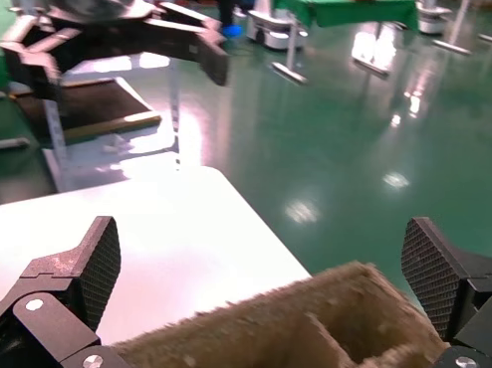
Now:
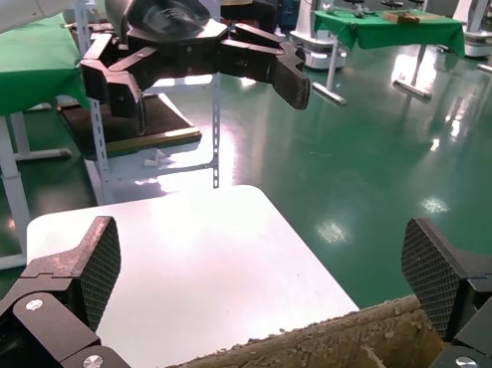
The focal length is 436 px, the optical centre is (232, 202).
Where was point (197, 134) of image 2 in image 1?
[157, 118]
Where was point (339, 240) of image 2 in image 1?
[305, 217]
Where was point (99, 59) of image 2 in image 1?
[20, 41]
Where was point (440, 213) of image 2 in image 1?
[401, 187]
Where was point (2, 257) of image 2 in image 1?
out of view
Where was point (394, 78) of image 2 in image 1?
[354, 55]
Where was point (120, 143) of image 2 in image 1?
[77, 130]
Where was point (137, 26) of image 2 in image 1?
[61, 7]
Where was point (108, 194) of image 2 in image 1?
[68, 182]
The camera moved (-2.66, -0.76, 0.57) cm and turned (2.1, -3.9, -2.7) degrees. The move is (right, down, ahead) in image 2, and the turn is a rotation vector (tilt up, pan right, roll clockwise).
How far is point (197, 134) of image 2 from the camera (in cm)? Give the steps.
Match in image 1: (157, 118)
Lens distortion: small
Corrected for the turn = (157, 118) rotated by (-2.1, 3.9, 2.7) degrees = (191, 132)
Disparity in x = 191 - 197 = -6 px, too small to triangulate
Estimated depth ≈ 193.4 cm
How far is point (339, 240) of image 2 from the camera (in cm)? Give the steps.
Match in image 1: (305, 217)
Lens distortion: small
Corrected for the turn = (305, 217) rotated by (-2.1, 3.9, 2.7) degrees = (335, 238)
Disparity in x = 335 - 339 = -4 px, too small to triangulate
Estimated depth ≈ 207.7 cm
